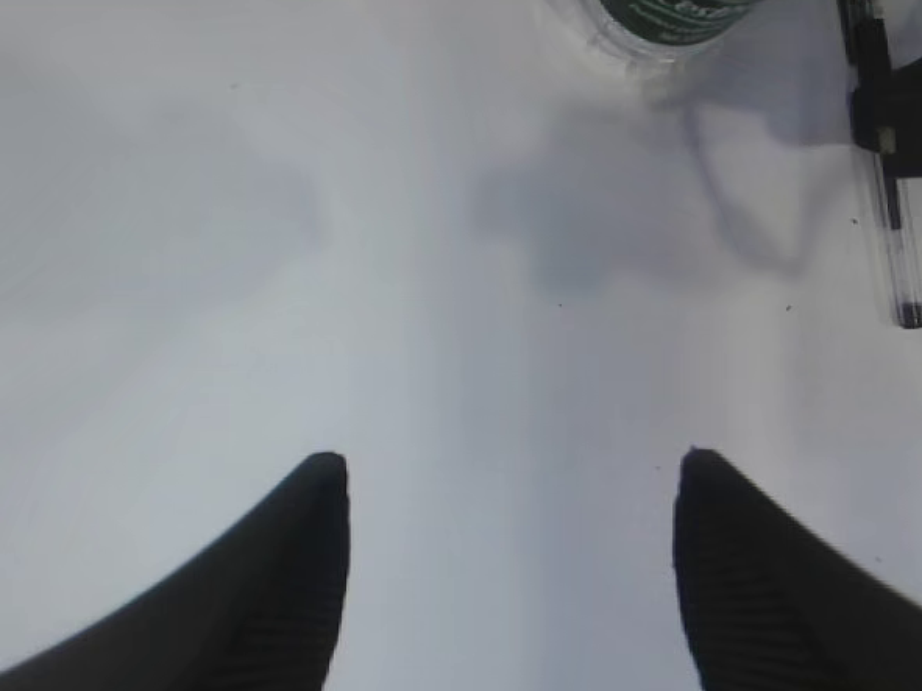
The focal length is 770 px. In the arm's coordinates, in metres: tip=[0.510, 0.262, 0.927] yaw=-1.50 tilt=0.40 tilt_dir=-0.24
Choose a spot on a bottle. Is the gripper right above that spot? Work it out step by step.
Bottle: pixel (657, 10)
Going straight down, the gripper lands at: (452, 397)
Offset right in the image ≈ 0.053 m
Offset up in the image ≈ 0.117 m
Image right, in the arm's axes = (cos(yaw), sin(yaw)) = (cos(-1.50), sin(-1.50)) = (0.071, -0.997)
Image up, in the arm's axes = (-sin(yaw), cos(yaw)) = (0.997, 0.071)
Move = offset right * image right + offset up * image up = 0.053 * (0.071, -0.997) + 0.117 * (0.997, 0.071) = (0.120, -0.045) m
Goal = tip + move = (0.510, 0.262) + (0.120, -0.045) = (0.630, 0.217) m
Distance to move = sqrt(0.120^2 + (-0.045)^2) = 0.128 m
Lined up (within 0.02 m)? 0.128 >= 0.02, so no
